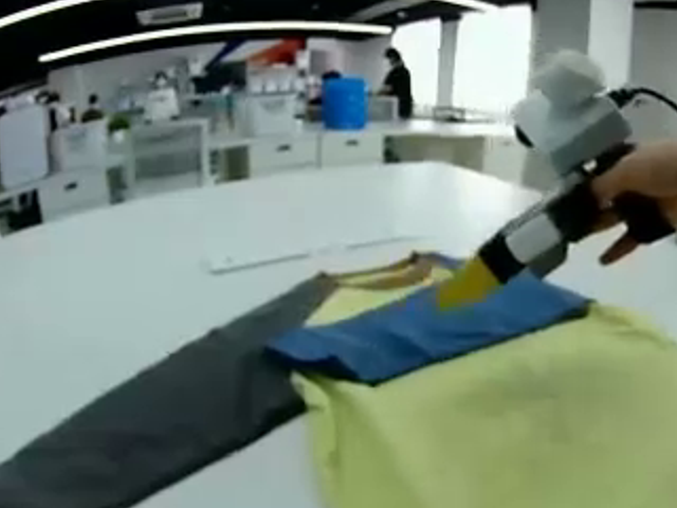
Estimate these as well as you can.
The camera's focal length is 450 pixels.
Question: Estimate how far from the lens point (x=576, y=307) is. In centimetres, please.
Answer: 37.5 cm

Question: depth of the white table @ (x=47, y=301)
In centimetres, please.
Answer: 49.7 cm

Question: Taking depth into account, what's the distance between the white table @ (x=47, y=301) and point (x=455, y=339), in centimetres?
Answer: 50.1 cm

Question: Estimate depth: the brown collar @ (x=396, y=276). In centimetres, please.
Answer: 46.4 cm

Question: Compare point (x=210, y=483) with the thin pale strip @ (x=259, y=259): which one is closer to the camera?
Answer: point (x=210, y=483)

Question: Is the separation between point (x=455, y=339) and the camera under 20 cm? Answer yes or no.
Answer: no

